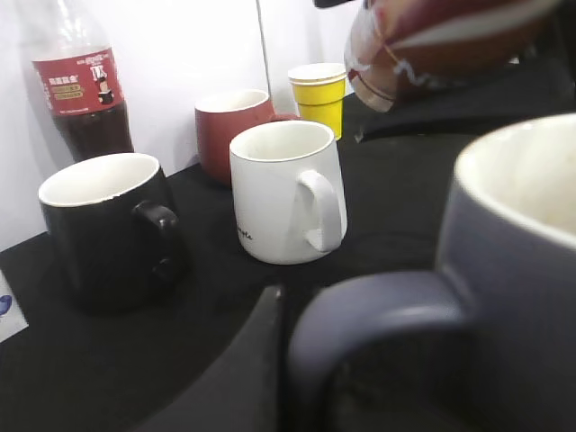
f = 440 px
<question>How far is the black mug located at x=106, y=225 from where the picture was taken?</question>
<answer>28.4cm</answer>
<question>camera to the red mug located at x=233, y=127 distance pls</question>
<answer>43.9cm</answer>
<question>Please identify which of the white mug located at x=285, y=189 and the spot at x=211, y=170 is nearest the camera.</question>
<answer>The white mug located at x=285, y=189</answer>
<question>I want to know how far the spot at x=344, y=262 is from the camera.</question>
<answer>32.7cm</answer>
